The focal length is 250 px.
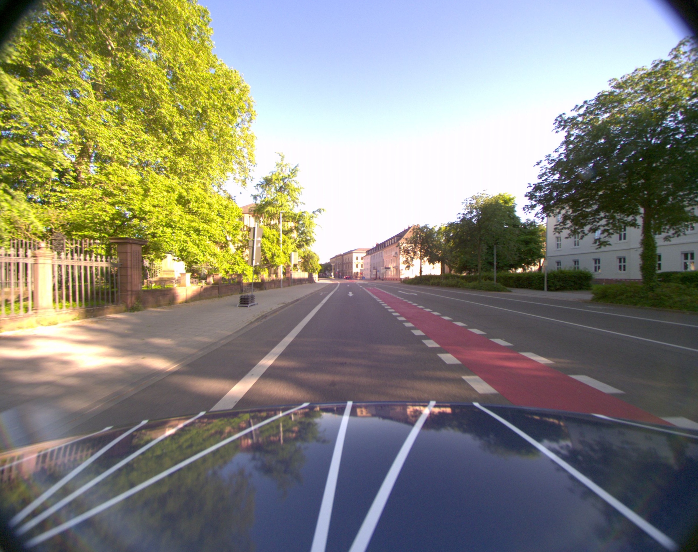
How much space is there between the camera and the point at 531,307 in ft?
38.7

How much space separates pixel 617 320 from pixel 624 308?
16.0ft

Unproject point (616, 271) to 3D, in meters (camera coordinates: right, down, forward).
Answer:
(34.61, -0.92, 31.83)

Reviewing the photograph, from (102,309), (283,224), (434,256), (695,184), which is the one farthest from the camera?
(283,224)

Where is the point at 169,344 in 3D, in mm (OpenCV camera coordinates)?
(-4456, 1618, 6033)

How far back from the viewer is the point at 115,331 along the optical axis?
22.5 ft

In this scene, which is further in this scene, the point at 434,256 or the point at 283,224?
the point at 283,224

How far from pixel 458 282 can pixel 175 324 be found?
28353 mm

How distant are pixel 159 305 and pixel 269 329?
6.22m

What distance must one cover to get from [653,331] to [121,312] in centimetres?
1653

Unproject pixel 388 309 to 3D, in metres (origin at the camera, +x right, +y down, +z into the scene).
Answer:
(1.78, 1.41, 11.29)

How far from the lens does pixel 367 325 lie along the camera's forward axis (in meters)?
7.83

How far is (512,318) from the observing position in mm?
8473

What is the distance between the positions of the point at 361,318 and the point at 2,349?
339 inches

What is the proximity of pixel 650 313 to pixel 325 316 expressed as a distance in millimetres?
13419

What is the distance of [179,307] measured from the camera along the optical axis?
36.9ft

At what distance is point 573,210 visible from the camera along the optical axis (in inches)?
532

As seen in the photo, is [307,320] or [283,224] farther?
[283,224]

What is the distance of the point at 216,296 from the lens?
1484cm

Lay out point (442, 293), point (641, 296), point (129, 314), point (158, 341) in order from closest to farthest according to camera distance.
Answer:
point (158, 341) < point (129, 314) < point (641, 296) < point (442, 293)

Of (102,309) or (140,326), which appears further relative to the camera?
(102,309)

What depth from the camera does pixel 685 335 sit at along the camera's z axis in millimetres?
6322

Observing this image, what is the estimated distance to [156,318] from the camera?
28.5 ft
